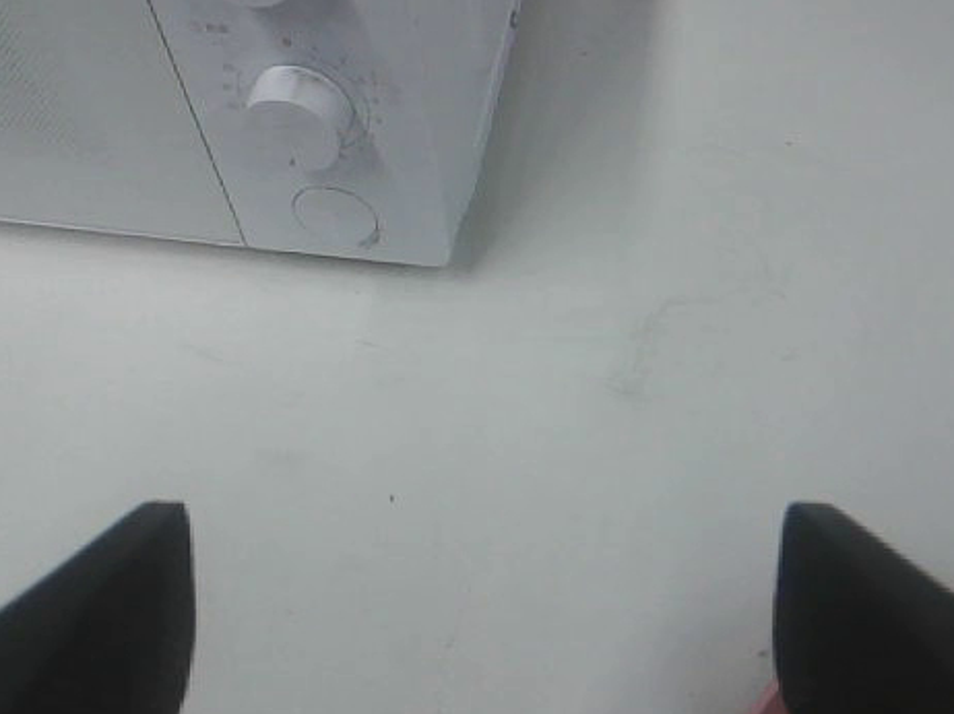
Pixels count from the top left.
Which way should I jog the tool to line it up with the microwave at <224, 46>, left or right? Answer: Left
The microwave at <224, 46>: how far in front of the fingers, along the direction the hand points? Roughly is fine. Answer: About 27 centimetres
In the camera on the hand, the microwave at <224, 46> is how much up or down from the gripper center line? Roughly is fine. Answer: Up by 3 centimetres
